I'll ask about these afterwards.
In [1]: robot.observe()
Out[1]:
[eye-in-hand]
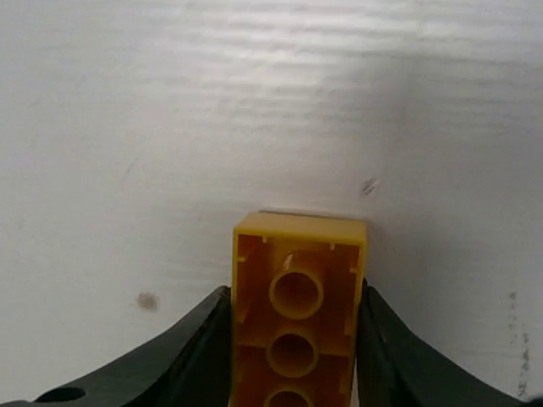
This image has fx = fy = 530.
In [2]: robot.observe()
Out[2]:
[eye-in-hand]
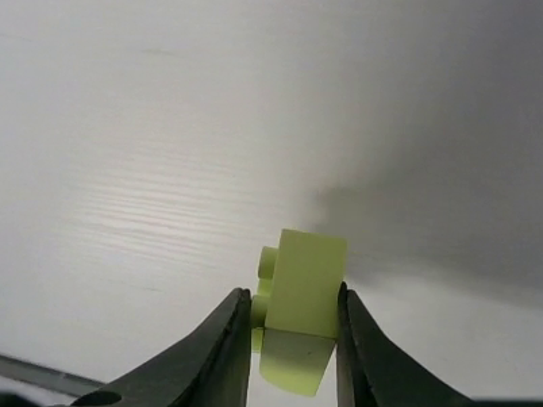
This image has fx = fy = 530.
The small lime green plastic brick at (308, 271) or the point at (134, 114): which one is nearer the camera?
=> the small lime green plastic brick at (308, 271)
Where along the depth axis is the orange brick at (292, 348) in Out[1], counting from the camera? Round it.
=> ~5 inches
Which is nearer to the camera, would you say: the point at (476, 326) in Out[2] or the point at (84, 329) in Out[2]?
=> the point at (476, 326) in Out[2]
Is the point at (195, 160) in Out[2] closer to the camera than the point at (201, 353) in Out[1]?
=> no
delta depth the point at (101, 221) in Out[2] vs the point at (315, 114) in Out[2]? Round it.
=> ~3 inches
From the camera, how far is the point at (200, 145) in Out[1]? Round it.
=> ~6 inches
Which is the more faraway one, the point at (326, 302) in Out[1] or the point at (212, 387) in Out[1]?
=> the point at (326, 302) in Out[1]
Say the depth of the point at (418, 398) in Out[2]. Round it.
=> ~3 inches
